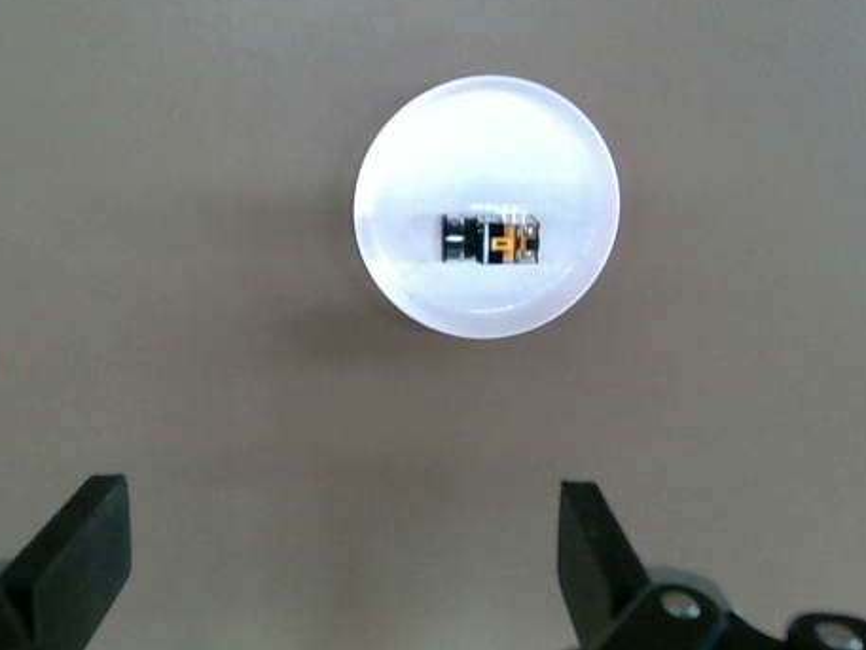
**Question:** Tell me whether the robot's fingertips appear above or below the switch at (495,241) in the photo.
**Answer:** Below.

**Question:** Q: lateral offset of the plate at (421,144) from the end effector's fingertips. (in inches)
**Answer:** Right by 1.2 in.

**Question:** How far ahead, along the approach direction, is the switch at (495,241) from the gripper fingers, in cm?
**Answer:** Roughly 33.3 cm.

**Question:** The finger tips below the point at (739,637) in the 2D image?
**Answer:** No.

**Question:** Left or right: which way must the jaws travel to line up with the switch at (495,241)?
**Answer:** Right.

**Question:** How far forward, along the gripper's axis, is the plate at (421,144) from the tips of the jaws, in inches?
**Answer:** Roughly 14.0 in.

